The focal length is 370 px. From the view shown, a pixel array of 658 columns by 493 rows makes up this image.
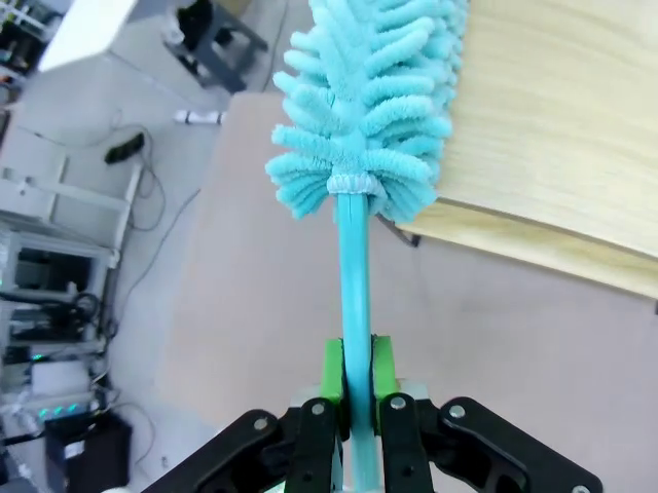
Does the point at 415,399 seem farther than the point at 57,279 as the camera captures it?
No

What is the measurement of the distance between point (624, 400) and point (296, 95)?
0.585 m

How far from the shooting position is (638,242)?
149mm

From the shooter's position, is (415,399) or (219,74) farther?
(219,74)

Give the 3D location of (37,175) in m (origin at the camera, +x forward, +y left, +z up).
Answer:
(2.362, 2.463, 0.652)

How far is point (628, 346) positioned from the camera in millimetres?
406

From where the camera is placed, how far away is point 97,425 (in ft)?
5.023

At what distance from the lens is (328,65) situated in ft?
0.407

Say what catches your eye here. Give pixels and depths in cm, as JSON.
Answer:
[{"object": "teal duster", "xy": [375, 92], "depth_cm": 12.5}]

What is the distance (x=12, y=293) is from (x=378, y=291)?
156.4cm

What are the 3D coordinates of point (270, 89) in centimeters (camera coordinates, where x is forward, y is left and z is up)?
(172.7, 31.1, 81.7)

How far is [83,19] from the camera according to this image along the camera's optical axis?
3.203 ft

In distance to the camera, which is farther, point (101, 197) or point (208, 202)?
point (101, 197)

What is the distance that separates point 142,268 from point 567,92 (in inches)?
78.35

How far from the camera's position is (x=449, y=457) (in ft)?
0.304

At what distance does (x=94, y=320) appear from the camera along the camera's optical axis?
5.600 ft

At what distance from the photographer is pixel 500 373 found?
1.530 ft
